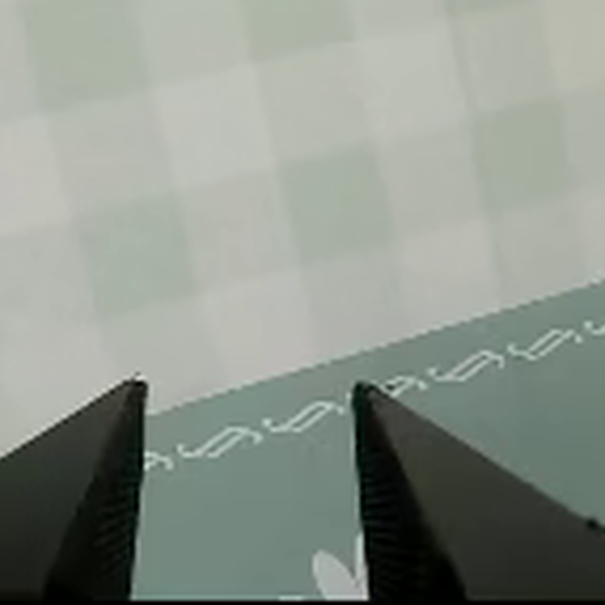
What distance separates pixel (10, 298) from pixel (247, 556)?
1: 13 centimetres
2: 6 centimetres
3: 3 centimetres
1
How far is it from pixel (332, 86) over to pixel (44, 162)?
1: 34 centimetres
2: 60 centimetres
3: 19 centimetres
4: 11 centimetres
4
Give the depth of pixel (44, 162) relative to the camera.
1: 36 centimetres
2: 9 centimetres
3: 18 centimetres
1
